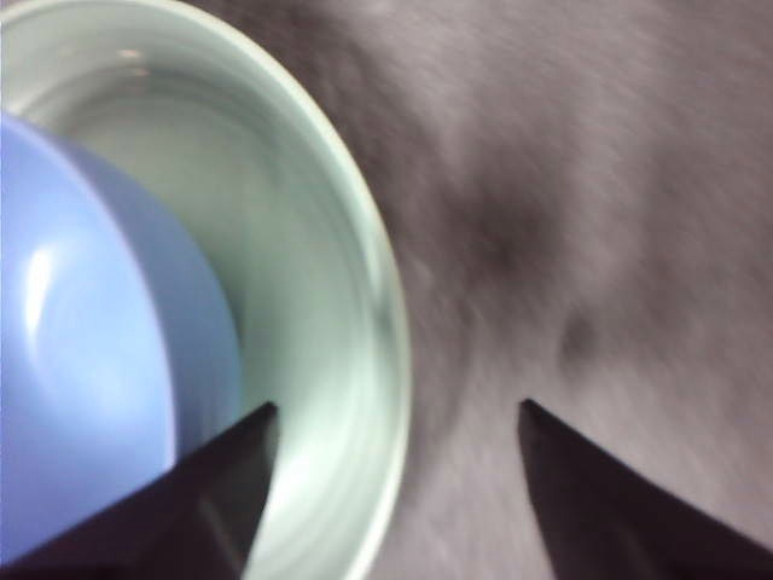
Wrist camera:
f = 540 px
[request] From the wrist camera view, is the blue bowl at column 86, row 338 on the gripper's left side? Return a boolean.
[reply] true
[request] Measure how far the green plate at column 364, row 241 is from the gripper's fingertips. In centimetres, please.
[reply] 4.9cm
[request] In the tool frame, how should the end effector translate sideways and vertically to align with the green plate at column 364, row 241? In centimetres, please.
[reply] 0.9cm to the left; 3.1cm up
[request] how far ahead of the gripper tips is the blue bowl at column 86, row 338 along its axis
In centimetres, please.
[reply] 5.1cm
